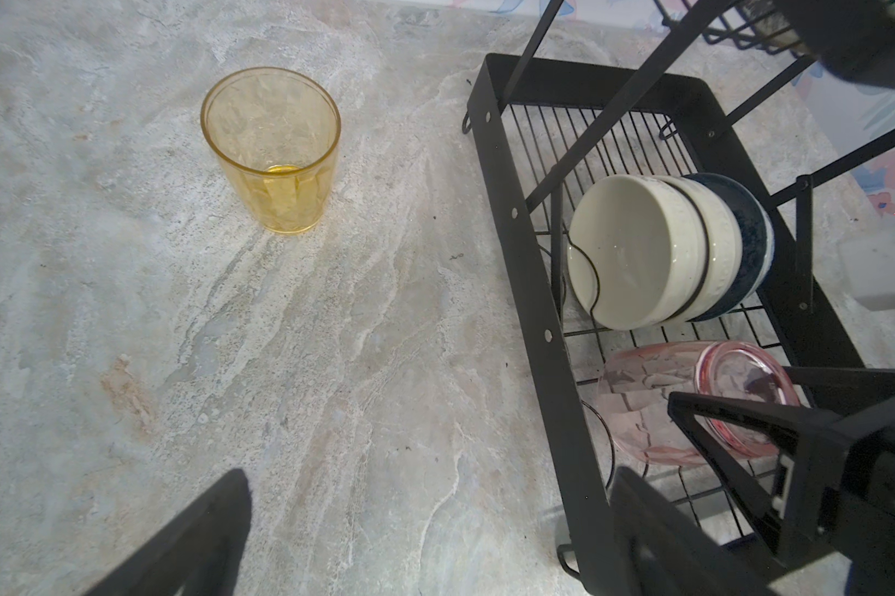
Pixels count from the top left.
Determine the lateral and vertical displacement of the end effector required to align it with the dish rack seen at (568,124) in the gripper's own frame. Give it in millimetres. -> 170 millimetres right; 43 millimetres up
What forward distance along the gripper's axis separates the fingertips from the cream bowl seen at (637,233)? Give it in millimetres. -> About 195 millimetres
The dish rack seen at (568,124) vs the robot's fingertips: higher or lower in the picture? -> Higher
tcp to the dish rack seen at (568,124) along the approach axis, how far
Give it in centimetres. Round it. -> About 41 centimetres
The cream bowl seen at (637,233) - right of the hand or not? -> Yes
